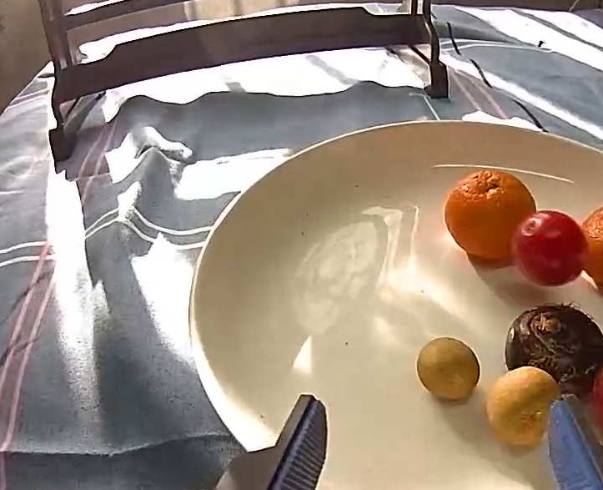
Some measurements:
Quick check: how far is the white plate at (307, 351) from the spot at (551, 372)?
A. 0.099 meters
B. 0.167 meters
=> A. 0.099 meters
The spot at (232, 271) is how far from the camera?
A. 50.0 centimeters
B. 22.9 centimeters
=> B. 22.9 centimeters
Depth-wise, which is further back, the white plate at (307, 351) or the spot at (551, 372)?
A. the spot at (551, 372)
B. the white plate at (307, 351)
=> B. the white plate at (307, 351)
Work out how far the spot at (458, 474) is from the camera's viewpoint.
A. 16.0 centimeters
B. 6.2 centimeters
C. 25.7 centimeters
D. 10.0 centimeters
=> A. 16.0 centimeters
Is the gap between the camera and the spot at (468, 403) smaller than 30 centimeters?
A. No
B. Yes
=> B. Yes
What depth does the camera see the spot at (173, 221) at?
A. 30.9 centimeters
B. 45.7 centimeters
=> A. 30.9 centimeters
